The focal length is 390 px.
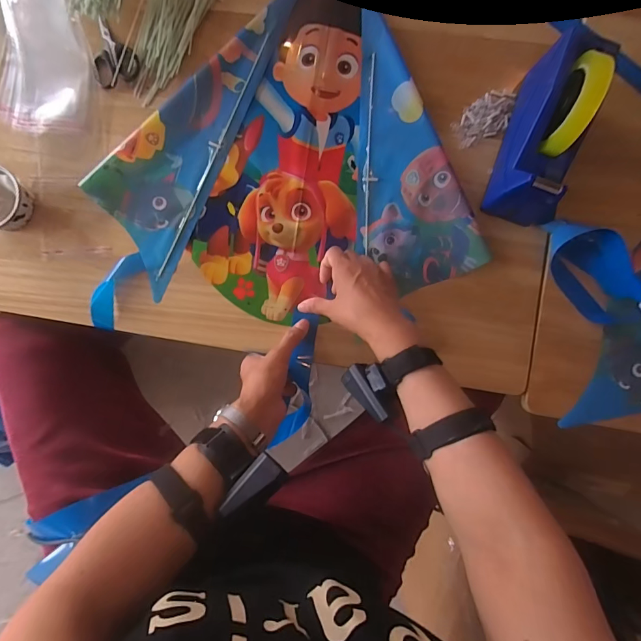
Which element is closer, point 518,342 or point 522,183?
point 522,183

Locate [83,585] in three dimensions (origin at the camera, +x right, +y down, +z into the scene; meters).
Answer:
(-0.180, 0.200, 0.292)

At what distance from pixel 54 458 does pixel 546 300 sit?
673 mm

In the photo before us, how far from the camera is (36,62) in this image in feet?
1.73

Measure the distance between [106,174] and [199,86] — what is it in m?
0.17

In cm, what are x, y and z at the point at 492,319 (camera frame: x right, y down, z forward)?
(25.1, -0.1, 56.4)

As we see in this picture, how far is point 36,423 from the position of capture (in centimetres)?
48.8

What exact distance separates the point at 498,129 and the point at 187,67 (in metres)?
0.44

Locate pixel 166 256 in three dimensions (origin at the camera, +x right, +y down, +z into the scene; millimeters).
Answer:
(-209, -87, 524)

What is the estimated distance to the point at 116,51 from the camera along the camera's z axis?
0.53m

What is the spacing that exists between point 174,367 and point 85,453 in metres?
0.61

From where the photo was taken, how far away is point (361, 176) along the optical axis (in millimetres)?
535

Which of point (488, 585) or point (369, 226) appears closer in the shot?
point (488, 585)

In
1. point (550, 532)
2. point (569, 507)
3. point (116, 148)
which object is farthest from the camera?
point (569, 507)

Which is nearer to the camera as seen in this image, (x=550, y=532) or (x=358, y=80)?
(x=550, y=532)

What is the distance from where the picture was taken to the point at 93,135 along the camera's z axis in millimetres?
532

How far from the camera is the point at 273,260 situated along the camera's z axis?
20.71 inches

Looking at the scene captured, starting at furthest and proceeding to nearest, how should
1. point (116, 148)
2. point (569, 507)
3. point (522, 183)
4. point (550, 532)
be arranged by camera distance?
1. point (569, 507)
2. point (116, 148)
3. point (522, 183)
4. point (550, 532)

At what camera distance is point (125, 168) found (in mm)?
520

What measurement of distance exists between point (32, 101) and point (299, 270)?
439mm

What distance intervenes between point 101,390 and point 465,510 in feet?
1.60

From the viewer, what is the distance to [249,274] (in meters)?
0.53

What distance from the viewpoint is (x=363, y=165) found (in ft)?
1.76
